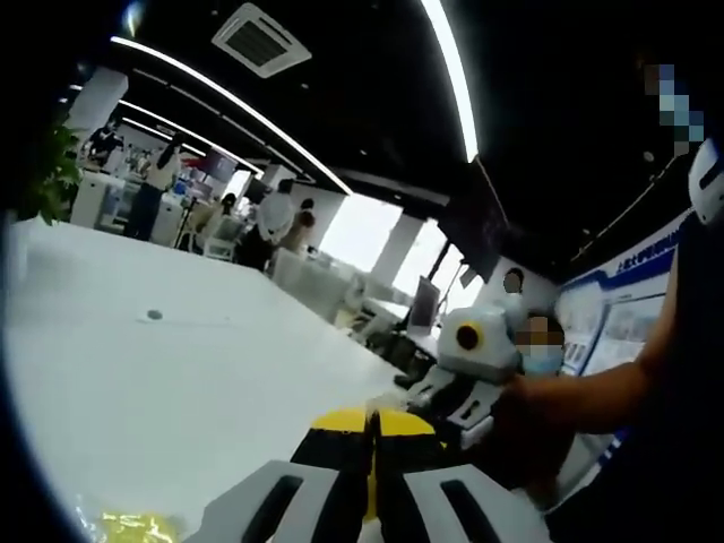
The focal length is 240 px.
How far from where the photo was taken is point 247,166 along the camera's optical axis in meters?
4.808

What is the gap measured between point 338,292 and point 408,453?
1.134m

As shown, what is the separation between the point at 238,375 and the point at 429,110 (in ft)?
8.860

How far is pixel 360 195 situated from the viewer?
487.8 centimetres

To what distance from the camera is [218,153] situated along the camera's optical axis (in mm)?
2087

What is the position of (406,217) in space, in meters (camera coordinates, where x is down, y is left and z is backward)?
(-1.469, -0.643, -4.520)

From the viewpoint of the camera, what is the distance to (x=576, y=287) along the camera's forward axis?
7.880ft

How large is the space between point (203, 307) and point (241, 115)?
4.475m

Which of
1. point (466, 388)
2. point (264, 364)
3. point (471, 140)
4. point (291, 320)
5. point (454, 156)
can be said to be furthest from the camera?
point (454, 156)

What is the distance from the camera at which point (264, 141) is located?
12.859 feet

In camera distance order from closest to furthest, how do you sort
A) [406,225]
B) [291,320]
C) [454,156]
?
[291,320]
[454,156]
[406,225]

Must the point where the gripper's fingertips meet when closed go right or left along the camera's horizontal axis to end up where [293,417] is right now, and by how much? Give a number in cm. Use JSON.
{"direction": "left", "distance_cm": 13.2}

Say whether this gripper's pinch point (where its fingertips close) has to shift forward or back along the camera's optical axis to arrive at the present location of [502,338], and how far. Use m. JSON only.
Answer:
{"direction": "forward", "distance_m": 0.059}

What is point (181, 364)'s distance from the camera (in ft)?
0.957

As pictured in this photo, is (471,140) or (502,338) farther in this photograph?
(471,140)

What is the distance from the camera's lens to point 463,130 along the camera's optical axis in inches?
60.38

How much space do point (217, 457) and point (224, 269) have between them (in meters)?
0.859

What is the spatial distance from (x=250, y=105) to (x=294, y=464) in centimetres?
404.0

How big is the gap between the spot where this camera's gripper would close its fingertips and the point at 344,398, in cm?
41.0

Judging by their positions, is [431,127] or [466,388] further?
[431,127]

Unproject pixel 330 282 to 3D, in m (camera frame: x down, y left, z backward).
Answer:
(-0.052, 0.214, -1.187)

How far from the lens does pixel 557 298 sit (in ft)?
9.937

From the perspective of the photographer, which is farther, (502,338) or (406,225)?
(406,225)

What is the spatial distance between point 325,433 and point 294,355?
0.520m

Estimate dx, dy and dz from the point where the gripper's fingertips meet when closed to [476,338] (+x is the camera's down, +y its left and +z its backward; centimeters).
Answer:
(-1.0, -9.2, -6.9)

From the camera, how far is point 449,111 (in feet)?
5.929

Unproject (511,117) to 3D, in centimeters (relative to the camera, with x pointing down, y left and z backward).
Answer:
(-152.5, -119.8, -139.6)
